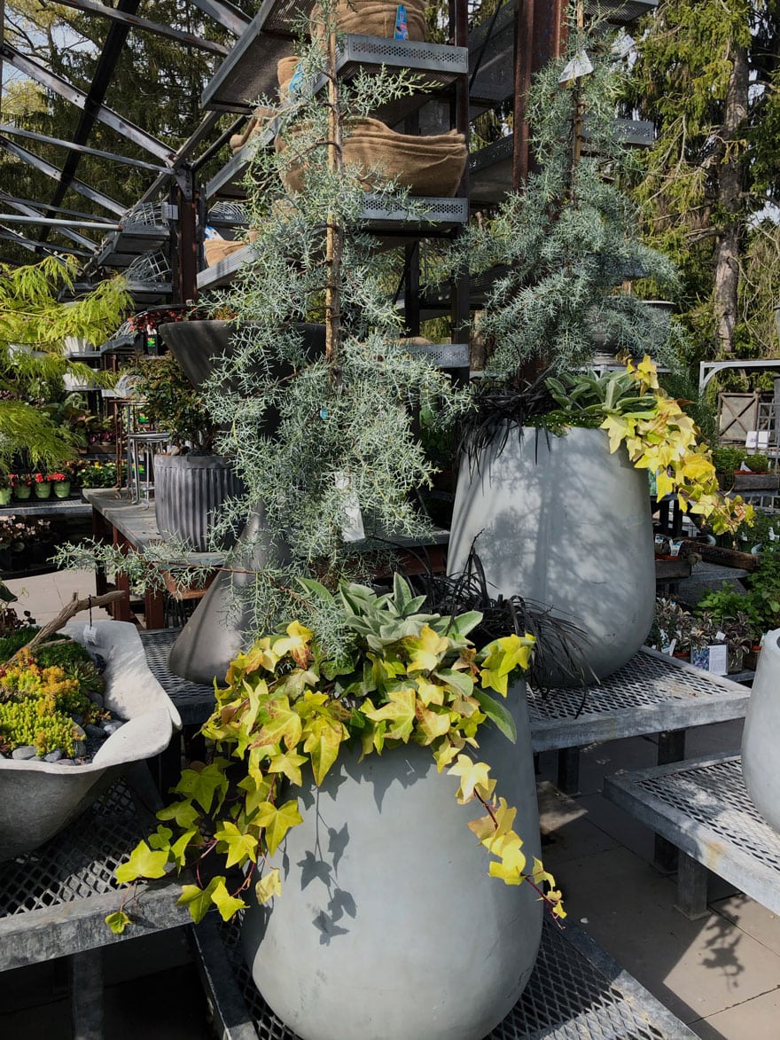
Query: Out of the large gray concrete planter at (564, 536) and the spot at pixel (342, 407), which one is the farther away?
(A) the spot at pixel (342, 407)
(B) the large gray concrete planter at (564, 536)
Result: (B) the large gray concrete planter at (564, 536)
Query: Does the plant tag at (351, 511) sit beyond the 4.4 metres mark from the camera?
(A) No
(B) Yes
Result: (A) No
